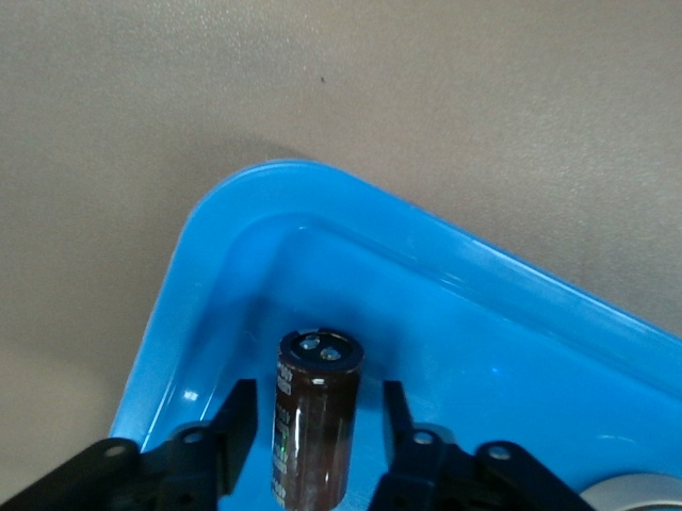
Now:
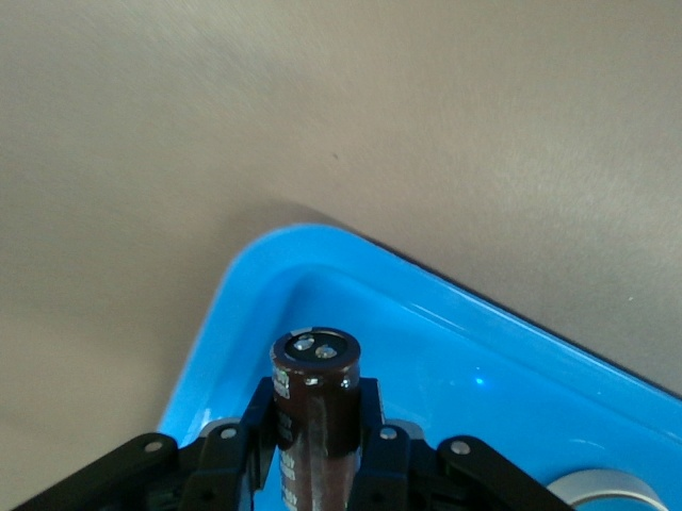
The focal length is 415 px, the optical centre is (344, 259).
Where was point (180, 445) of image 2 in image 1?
[142, 449]
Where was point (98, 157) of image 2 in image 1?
[21, 90]
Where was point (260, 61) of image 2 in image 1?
out of view
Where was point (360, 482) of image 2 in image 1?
on the gripper
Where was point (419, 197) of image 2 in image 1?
[430, 133]
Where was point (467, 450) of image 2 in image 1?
on the gripper
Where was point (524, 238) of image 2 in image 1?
[563, 184]
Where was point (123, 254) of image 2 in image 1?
[63, 218]
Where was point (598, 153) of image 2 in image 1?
[661, 68]
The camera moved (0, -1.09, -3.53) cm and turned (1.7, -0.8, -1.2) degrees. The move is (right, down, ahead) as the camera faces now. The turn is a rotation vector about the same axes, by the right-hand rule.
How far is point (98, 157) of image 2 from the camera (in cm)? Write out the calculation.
In image 1: (21, 90)
Lens distortion: small
With the camera's turn undone = (21, 90) rotated by (-1.7, 0.8, 1.2) degrees = (37, 99)
Shift in x = 37 - 98 = -61 px
Pixels from centre = 37 - 344 = -307 px
Depth = (focal length * move right - pixels from centre * move ahead) / shift = (415 * 0 - (-307) * (-3.53)) / (-61) = (0 - 1083.71) / (-61) = -1083.71 / (-61) = 17.8 cm
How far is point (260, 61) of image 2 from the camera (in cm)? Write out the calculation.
In image 1: out of view, so can't triangulate
Depth ~ 16.2 cm
